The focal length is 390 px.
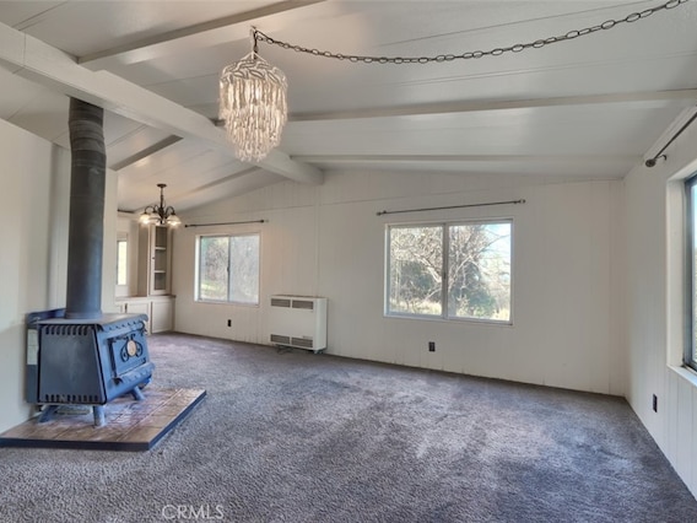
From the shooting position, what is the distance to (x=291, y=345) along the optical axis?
552 centimetres

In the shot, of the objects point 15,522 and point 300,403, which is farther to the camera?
point 300,403

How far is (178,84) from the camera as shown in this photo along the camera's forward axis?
8.92ft

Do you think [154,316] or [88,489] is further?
[154,316]

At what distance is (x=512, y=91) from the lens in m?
2.37

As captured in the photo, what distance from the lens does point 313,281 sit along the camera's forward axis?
562 centimetres

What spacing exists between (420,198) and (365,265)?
1.13 m

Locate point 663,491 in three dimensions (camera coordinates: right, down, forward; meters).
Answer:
(1.71, 1.25, 2.19)

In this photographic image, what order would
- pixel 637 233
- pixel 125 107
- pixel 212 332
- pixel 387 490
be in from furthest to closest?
pixel 212 332 > pixel 637 233 > pixel 125 107 > pixel 387 490

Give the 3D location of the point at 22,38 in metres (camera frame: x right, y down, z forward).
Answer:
(-1.81, -1.23, 2.08)

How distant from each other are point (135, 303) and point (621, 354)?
664cm

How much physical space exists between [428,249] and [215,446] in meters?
3.24

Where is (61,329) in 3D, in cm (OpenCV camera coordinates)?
(-199, 47, 261)

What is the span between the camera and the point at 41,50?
216 cm

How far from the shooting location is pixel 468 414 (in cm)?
327

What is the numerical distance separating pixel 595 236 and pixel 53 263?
483 centimetres

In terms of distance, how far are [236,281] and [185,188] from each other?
5.71ft

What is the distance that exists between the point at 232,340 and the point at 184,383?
2410 millimetres

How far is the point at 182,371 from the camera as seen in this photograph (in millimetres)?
4334

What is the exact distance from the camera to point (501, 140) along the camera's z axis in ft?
10.5

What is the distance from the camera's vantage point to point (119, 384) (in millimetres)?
2762

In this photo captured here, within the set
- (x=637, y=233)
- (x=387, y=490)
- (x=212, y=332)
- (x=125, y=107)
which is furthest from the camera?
(x=212, y=332)

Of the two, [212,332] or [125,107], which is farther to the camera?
[212,332]
